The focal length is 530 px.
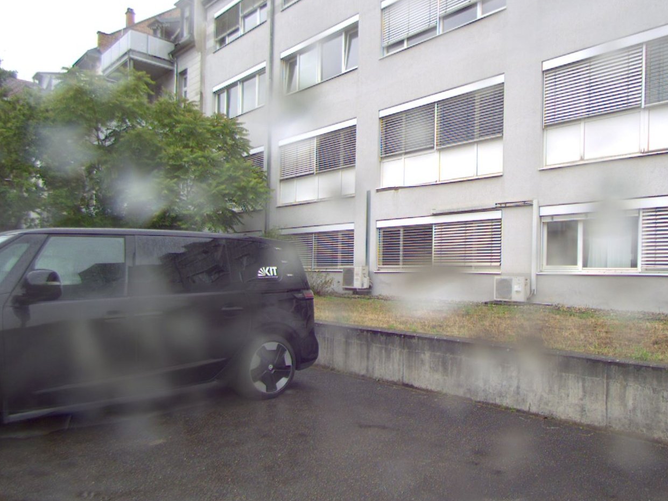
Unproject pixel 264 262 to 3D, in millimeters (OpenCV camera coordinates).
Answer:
(-823, 149, 6509)

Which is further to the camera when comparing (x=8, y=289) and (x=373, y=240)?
(x=373, y=240)

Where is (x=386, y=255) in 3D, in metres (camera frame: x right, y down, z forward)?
(1.52, 0.15, 15.06)

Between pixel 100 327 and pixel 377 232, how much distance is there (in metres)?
10.9

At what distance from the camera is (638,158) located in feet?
31.6

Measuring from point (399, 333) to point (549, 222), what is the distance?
7248mm

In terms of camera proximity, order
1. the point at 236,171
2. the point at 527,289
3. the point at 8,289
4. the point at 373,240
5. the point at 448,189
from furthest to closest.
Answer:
the point at 236,171
the point at 373,240
the point at 448,189
the point at 527,289
the point at 8,289

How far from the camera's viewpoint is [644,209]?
9.55m

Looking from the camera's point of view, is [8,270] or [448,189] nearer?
[8,270]

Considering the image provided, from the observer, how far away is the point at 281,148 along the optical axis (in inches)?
761

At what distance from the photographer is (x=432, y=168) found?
13.9 m

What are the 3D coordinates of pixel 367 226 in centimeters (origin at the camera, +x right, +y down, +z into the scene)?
(100, -66, 1547)

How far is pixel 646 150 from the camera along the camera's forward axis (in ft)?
31.2

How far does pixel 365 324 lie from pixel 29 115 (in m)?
13.5

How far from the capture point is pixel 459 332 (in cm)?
650

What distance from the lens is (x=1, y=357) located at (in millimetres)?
4770

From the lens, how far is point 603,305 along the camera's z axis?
31.9 ft

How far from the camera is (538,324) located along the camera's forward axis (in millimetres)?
7148

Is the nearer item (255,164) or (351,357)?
(351,357)

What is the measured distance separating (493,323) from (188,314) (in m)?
4.04

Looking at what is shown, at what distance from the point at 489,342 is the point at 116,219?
49.1 feet

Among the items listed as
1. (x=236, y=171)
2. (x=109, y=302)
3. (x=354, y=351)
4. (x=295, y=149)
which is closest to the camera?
(x=109, y=302)

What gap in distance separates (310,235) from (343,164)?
2.61 meters
